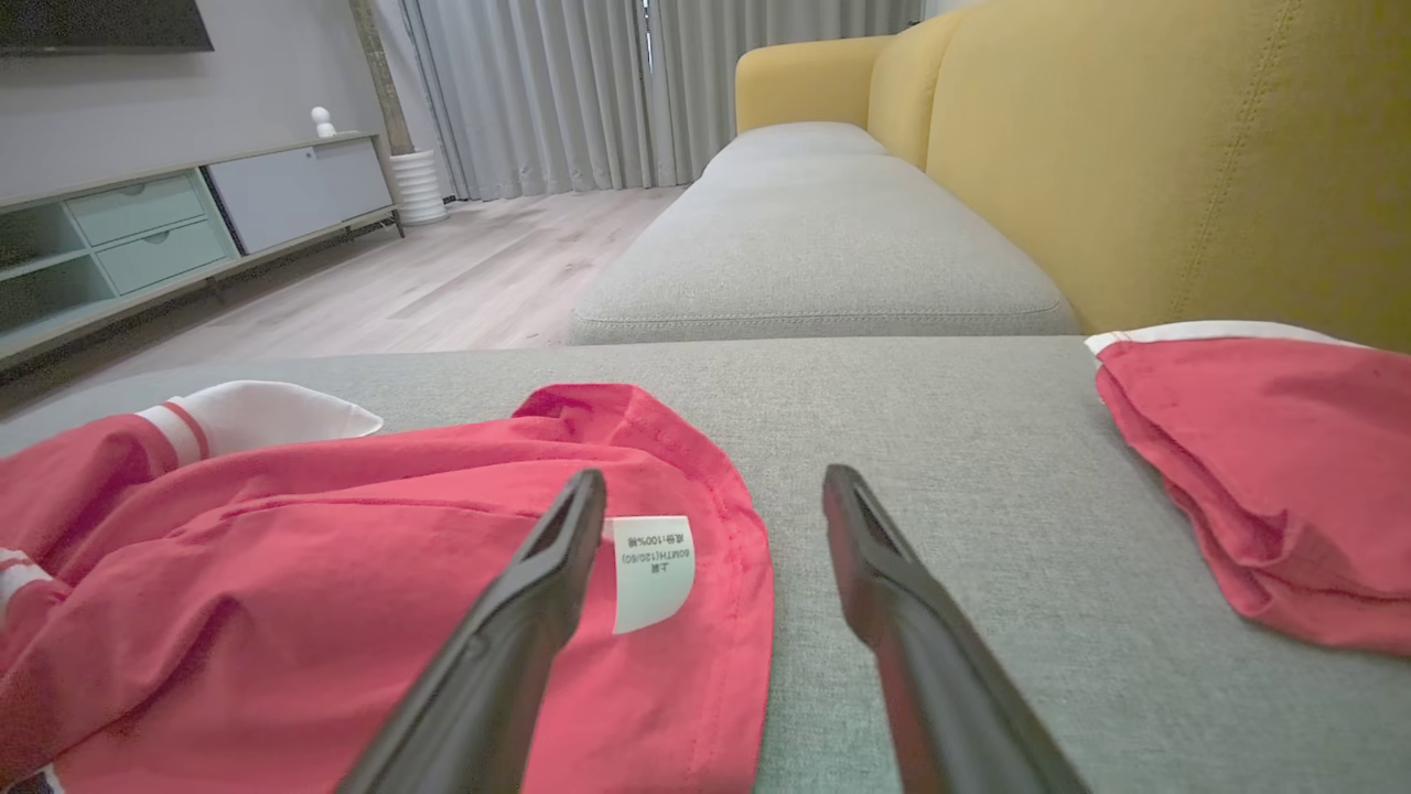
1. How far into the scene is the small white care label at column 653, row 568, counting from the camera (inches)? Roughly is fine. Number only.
6
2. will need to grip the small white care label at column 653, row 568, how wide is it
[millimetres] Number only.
24
